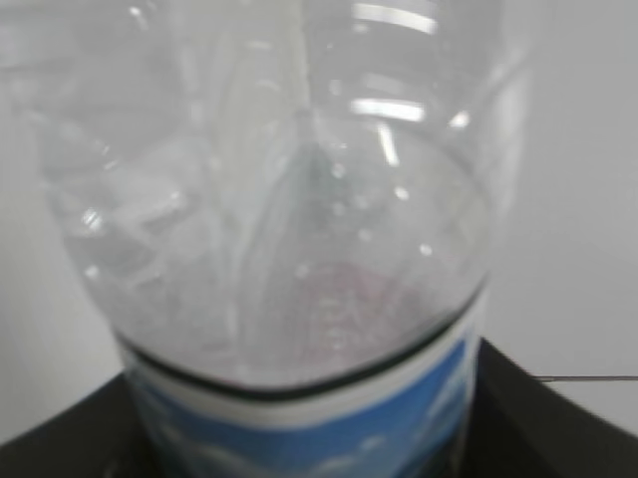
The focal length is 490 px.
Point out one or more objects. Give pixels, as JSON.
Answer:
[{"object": "bottle", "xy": [280, 199]}]

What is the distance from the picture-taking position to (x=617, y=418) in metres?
0.324

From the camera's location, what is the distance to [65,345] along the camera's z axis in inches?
8.56

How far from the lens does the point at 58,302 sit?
221 millimetres
